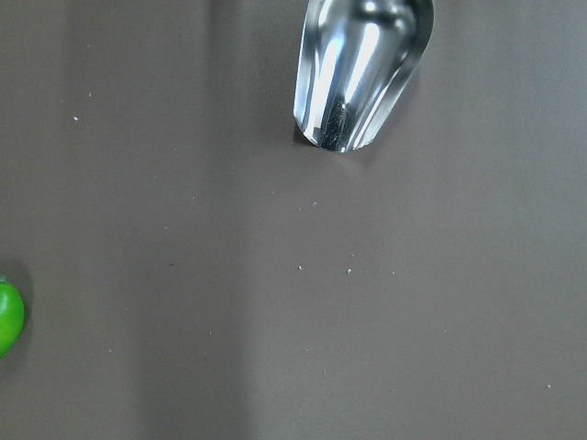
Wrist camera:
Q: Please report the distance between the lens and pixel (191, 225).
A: 35.3 cm
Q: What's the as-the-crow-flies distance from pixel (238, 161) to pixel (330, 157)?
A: 7.8 cm
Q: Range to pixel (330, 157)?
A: 35.7 cm
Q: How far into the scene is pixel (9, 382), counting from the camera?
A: 34.6 cm
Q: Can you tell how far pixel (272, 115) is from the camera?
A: 35.8 cm
